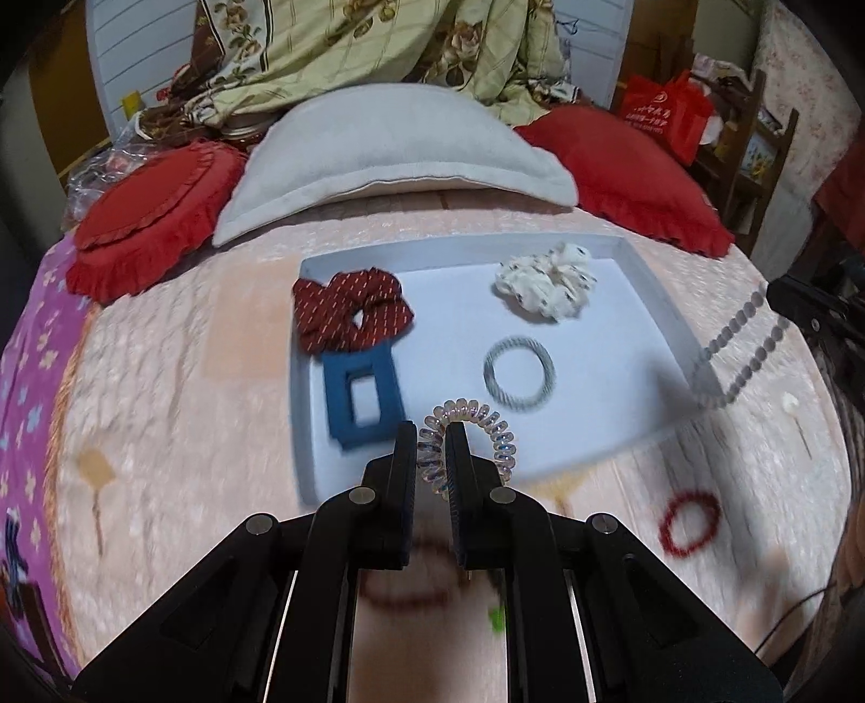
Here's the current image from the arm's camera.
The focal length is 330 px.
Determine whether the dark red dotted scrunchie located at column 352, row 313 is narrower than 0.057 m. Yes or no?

no

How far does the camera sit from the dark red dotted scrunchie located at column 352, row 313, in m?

0.249 m

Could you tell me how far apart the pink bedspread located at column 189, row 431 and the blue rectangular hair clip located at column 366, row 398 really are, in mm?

147 mm

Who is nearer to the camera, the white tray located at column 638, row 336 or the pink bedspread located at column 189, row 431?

the pink bedspread

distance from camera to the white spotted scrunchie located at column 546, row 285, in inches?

9.7 in

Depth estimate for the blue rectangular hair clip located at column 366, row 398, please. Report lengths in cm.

23.0 cm

